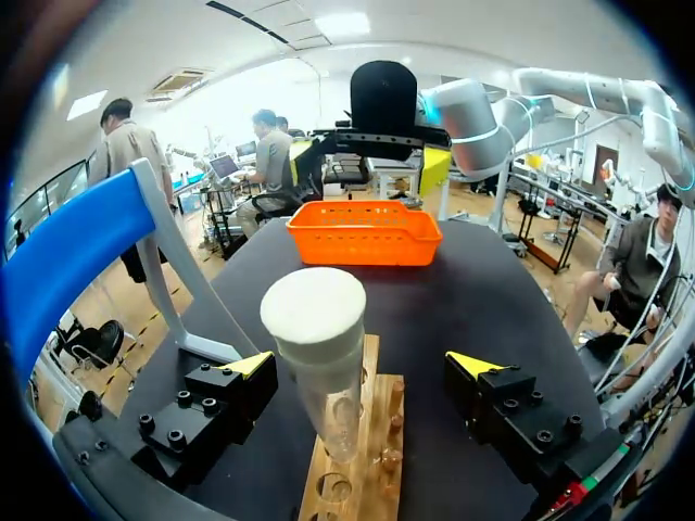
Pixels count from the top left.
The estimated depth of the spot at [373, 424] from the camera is 19.2 cm.
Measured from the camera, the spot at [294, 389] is 24.4 cm away.
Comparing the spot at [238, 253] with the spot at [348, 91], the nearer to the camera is the spot at [238, 253].
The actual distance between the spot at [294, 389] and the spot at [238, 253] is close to 39.5 cm.
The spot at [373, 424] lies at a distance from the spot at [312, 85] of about 558.1 cm.
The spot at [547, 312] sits 31.4 cm from the camera.
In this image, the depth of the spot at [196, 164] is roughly 189.6 cm.
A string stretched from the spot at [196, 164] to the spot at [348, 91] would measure 360.6 cm.
